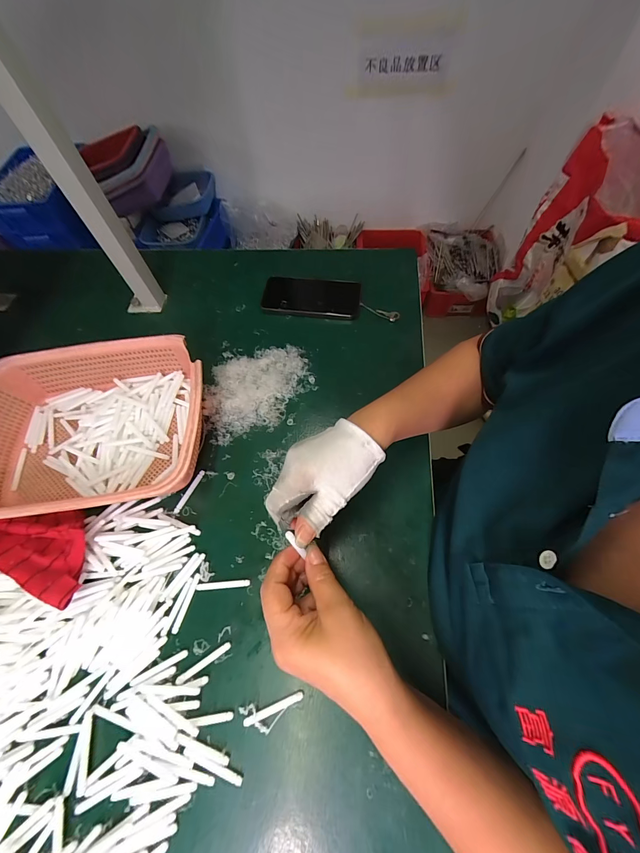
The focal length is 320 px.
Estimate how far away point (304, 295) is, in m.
0.518
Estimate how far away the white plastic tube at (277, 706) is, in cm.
30.3
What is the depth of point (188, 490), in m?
0.396
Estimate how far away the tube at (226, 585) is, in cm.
35.2
